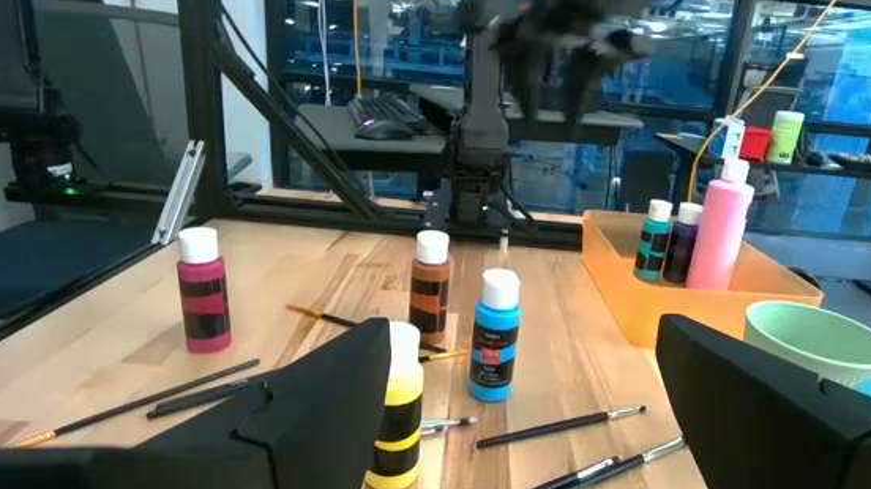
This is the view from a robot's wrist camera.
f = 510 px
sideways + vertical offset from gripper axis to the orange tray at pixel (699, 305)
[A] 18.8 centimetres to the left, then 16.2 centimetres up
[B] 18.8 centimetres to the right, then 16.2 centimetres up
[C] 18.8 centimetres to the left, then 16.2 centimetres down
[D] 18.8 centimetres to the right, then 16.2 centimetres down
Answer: [D]
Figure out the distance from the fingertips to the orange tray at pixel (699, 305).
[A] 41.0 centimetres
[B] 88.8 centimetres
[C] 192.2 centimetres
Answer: [A]
